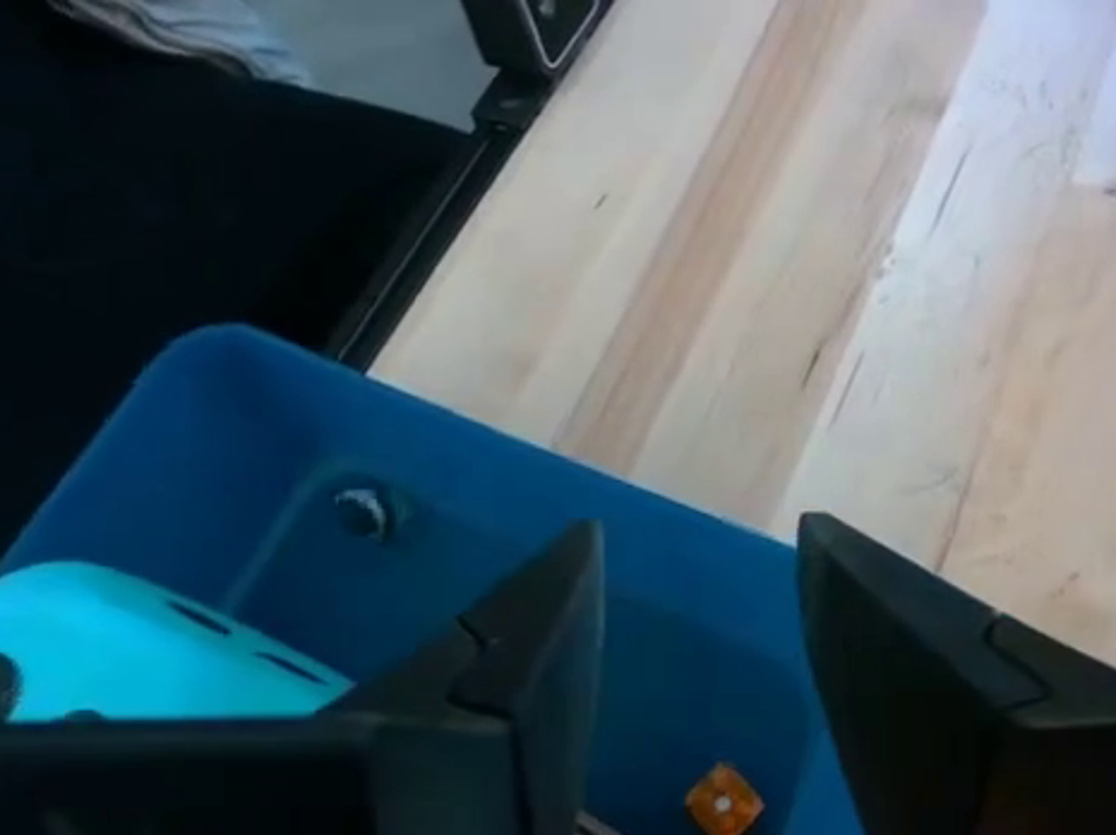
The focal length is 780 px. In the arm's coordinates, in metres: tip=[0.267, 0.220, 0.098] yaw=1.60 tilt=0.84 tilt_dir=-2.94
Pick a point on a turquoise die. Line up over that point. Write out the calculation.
Turquoise die: pixel (46, 661)
Going straight down, the gripper lands at: (759, 680)
Offset right in the picture ≈ -0.124 m
Offset up in the picture ≈ -0.008 m, after correcting for the viewing angle (in raw pixels, the point is above the landing spot)
Picture right, in the arm's axes = (cos(yaw), sin(yaw)) = (cos(1.60), sin(1.60)) = (-0.029, 1.000)
Picture up, in the arm's axes = (-sin(yaw), cos(yaw)) = (-1.000, -0.029)
Move = offset right · picture right + offset up · picture up = -0.124 · (-0.029, 1.000) + (-0.008) · (-1.000, -0.029) = (0.012, -0.124) m
New position = tip + move = (0.267, 0.220) + (0.012, -0.124) = (0.279, 0.096) m
Length of the move = √(0.012² + (-0.124)²) = 0.125 m
Lined up before the move (within 0.02 m)? 0.125 ≥ 0.02, so no
